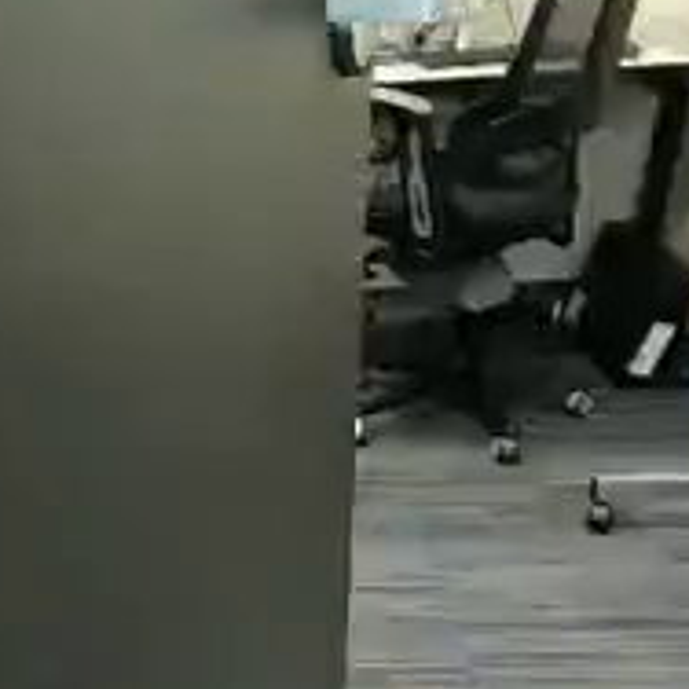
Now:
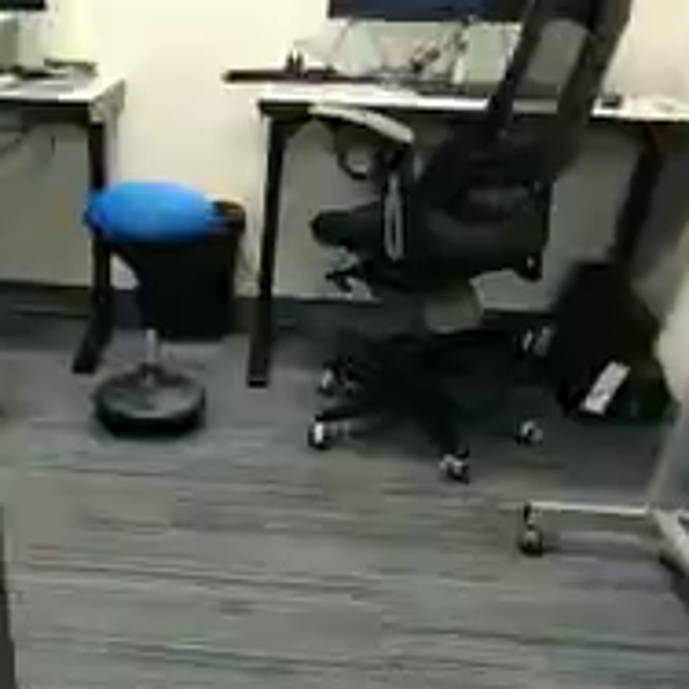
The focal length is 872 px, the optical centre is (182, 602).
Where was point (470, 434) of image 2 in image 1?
[517, 413]
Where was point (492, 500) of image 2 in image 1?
[550, 479]
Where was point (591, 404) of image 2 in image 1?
[637, 369]
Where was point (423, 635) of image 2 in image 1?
[504, 631]
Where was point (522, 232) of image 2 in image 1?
[553, 197]
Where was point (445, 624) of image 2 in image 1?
[525, 617]
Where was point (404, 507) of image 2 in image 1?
[458, 496]
